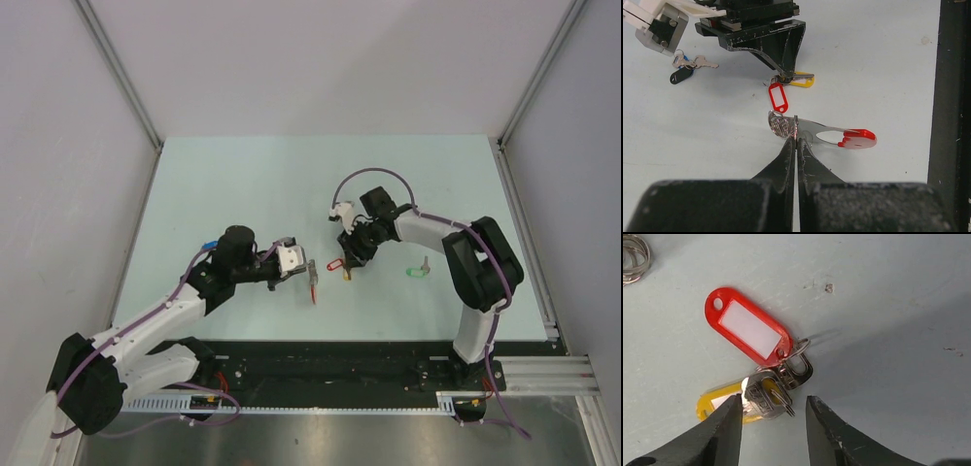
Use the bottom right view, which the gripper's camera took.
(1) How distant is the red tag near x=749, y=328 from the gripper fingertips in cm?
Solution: 3.6
